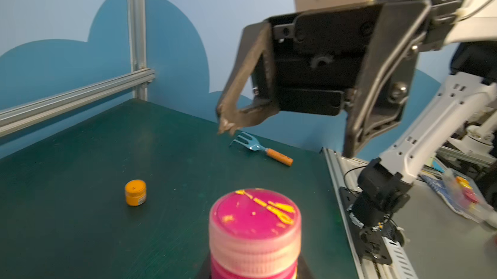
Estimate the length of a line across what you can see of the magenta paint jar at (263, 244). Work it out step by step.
Actual size ≈ 3.0 cm
Edges: (209, 244), (300, 244)
Apparent size = 300 - 209 = 91 px
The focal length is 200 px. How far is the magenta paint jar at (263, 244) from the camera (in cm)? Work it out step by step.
Distance from the camera = focal length * actual size / apparent size = 200 * 3.0 / 91 = 6.6 cm
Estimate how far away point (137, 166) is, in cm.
44.3
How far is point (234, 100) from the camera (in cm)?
12.8
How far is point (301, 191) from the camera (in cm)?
51.4
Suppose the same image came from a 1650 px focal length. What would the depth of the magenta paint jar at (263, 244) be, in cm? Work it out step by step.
Distance from the camera = focal length * actual size / apparent size = 1650 * 3.0 / 91 = 54.4 cm
